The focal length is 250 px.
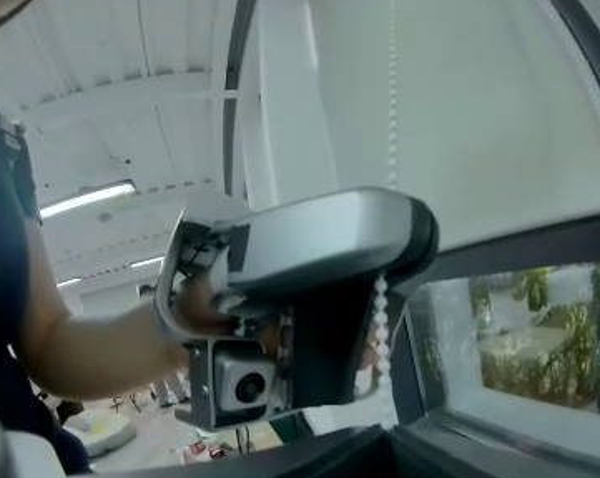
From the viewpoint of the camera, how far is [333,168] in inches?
35.05

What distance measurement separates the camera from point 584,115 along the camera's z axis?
0.195 metres

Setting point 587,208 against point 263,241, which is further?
point 587,208

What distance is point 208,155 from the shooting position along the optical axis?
10.163 ft

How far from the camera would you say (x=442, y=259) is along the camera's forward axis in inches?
20.80

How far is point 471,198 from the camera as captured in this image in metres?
0.395

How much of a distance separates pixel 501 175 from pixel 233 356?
44.9 cm

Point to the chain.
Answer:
[381, 316]

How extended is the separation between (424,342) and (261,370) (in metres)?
0.881

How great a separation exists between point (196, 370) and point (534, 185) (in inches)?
18.09

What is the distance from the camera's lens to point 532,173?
0.278 m

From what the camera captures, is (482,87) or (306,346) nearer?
(306,346)

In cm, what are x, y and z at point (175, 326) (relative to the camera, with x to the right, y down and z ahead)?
(-6.5, 4.0, 12.5)

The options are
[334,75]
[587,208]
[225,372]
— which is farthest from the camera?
[334,75]

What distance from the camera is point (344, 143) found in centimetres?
83.3

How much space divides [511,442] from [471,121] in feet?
2.849

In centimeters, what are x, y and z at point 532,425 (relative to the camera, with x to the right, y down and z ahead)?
(68.1, 55.9, 39.4)

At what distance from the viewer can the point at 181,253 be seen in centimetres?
14.2
